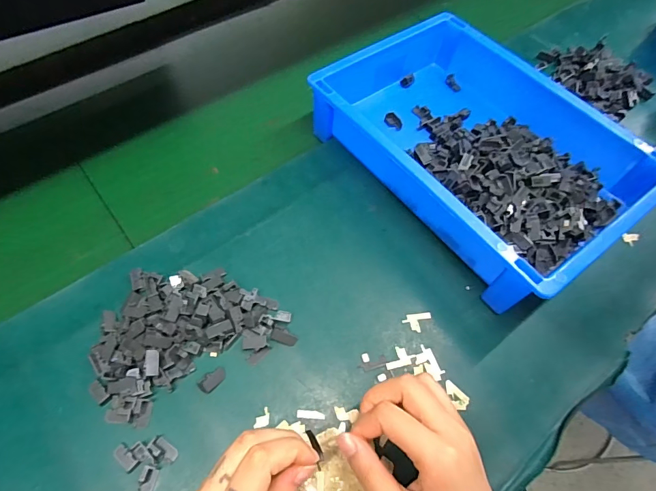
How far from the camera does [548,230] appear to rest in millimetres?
379

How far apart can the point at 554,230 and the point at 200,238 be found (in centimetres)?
33.2

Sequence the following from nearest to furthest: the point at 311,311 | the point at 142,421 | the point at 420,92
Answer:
the point at 142,421 < the point at 311,311 < the point at 420,92

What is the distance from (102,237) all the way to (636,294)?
0.519 metres

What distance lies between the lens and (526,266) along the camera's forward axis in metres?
0.317

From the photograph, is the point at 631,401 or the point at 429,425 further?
the point at 631,401

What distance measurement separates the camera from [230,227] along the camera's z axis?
385 millimetres

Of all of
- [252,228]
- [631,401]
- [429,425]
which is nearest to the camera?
[429,425]

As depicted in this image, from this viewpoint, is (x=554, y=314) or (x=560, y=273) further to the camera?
(x=554, y=314)

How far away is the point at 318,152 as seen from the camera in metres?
0.438

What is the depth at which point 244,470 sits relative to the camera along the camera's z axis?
0.206 meters

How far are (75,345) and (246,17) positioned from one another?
509mm

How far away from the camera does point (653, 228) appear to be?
1.419 feet

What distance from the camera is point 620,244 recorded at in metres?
0.426

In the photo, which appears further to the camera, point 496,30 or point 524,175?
point 496,30

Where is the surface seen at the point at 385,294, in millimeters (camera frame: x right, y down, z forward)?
(53, 46, 366)

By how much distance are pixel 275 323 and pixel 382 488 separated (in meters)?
0.150

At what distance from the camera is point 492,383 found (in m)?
0.341

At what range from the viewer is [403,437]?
0.247 m

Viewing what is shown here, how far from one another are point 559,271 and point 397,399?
0.538ft

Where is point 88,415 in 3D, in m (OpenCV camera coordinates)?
(-0.185, 0.132, 0.292)

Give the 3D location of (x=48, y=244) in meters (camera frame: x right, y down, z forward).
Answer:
(-0.275, -0.001, 0.378)

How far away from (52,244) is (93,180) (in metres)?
0.081
